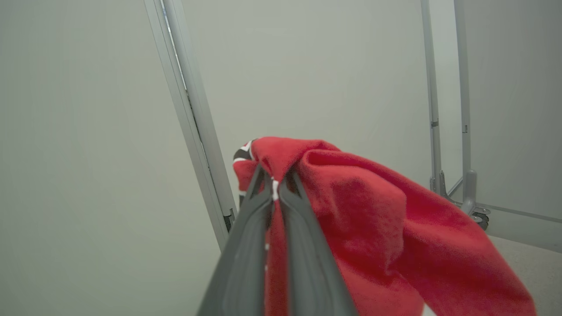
Please report the distance between the lens and pixel (x=279, y=43).
55.2cm

What is the direct line distance between pixel (x=120, y=257) and pixel (x=216, y=197)?
21.3cm

Can you tell how far pixel (x=364, y=22) is from the camera?
71.1cm

Compare the depth of pixel (x=216, y=197) and pixel (x=39, y=134). Which is farther?
pixel (x=216, y=197)

Is it the case that pixel (x=120, y=257) lies farther from the camera than pixel (x=59, y=44)? Answer yes or no.
yes

please estimate depth for pixel (x=102, y=145)
38.6cm

Estimate, in the real 3D scene, the distance from pixel (x=364, y=22) to pixel (x=279, y=43).
36.2cm

